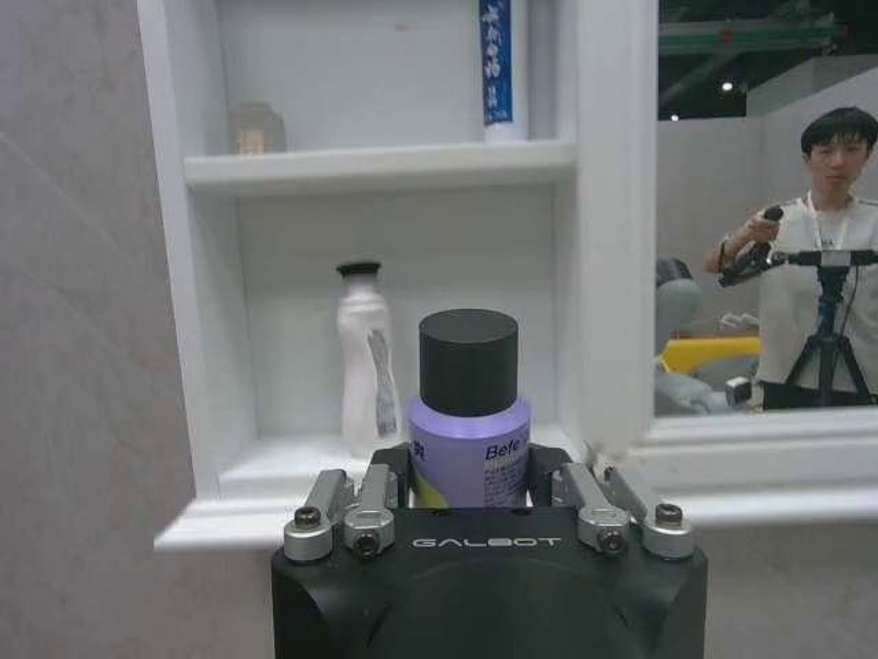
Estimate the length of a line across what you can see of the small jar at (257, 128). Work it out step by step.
True size ≈ 3.6 cm
Edge pixels: (234, 130), (283, 127)
Size in the image = √((283 - 234)² + (130 - 127)²) = 49 px
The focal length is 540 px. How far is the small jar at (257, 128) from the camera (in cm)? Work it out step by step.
Distance from the camera = focal length × true size / size in the image = 540 × 3.6 / 49 = 39.7 cm
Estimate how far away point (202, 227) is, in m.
0.38
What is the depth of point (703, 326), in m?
0.41
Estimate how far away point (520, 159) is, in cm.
35.6
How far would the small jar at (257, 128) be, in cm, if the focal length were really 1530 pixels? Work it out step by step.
Distance from the camera = focal length × true size / size in the image = 1530 × 3.6 / 49 = 112.4 cm
